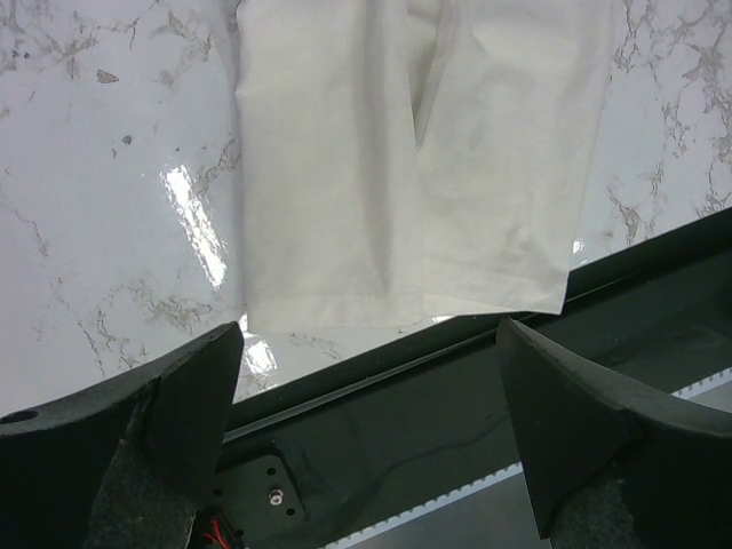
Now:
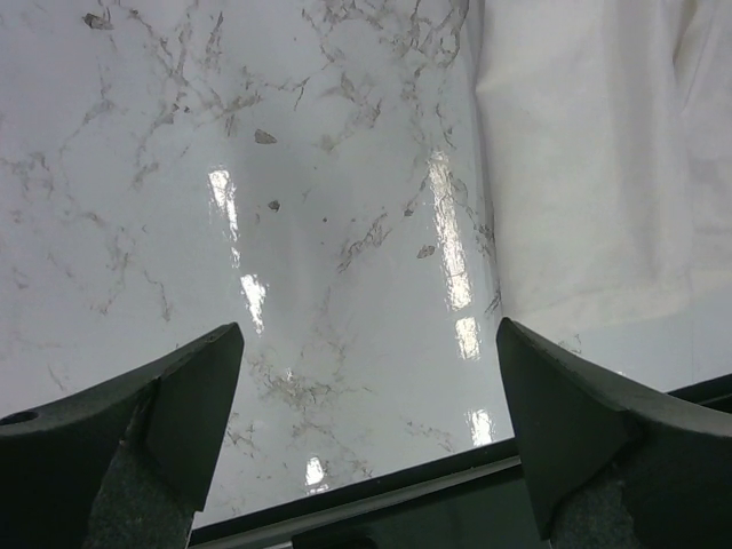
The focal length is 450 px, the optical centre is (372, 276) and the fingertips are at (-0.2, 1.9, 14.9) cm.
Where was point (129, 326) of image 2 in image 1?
[9, 264]
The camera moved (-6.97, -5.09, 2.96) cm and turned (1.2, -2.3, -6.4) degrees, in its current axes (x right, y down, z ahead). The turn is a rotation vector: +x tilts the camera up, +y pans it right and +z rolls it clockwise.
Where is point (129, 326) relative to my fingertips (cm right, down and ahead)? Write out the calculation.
Match in image 1: (9, 264)
Lens distortion: small
With the camera's turn undone = (9, 264) rotated by (-1.2, 2.3, 6.4) degrees = (41, 236)
Shift in y = 236 - 326 = -90 px
Pixels from centre = 236 - 276 = -40 px
Depth = (focal length × move down - pixels from centre × move ahead) / shift = (450 × (-5.09) - (-40) × 2.96) / (-90) = (-2290.5 - (-118.4)) / (-90) = -2172.1 / (-90) = 24.1 cm
Right of the camera = (x - centre x) × depth / focal length = (129 - 372) × 24.1 / 450 = -13.0 cm
Down from the camera = (y - centre y) × depth / focal length = (326 - 276) × 24.1 / 450 = 2.7 cm
From the fingertips = (right, down, depth) - fingertips = (-13.0, 2.7, 24.1) - (-0.2, 1.9, 14.9) = (-12.8, 0.8, 9.2) cm
If I closed now, would that point be between the fingertips? no
